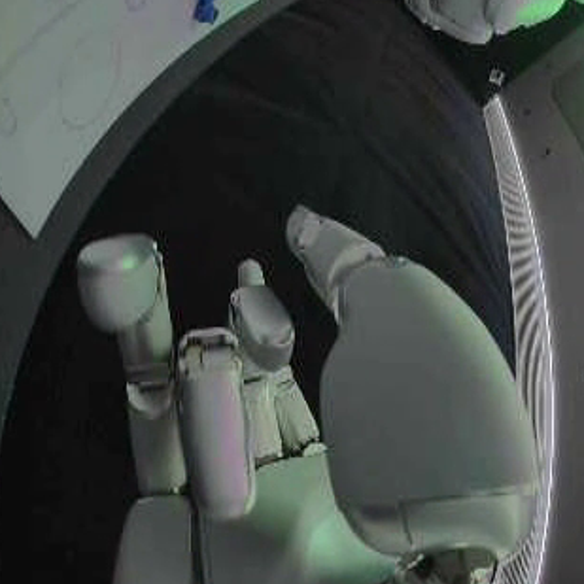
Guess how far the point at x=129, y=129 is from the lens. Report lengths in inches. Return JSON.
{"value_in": 9.2}
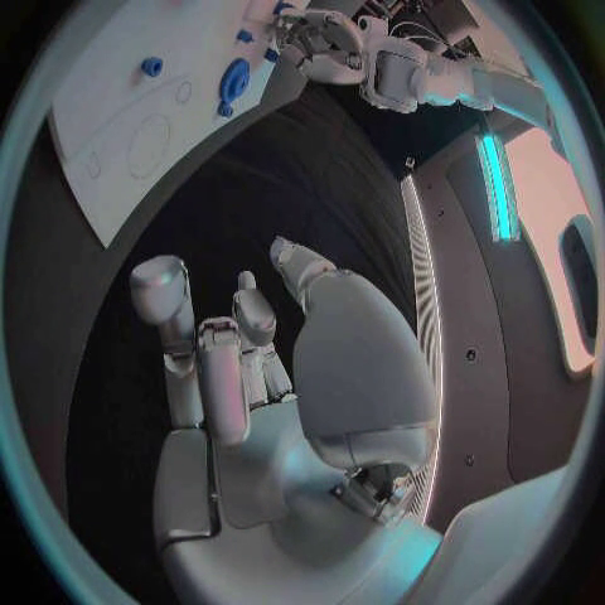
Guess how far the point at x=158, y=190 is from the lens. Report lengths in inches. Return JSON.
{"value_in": 7.1}
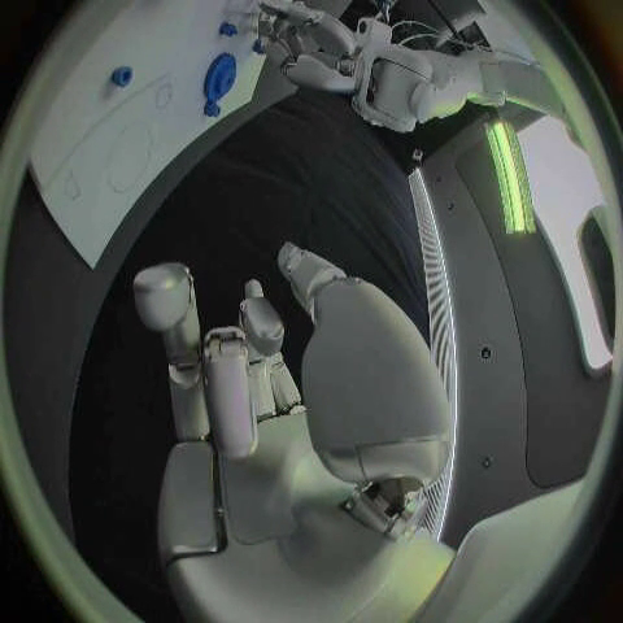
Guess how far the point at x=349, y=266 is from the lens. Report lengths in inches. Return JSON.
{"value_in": 35.6}
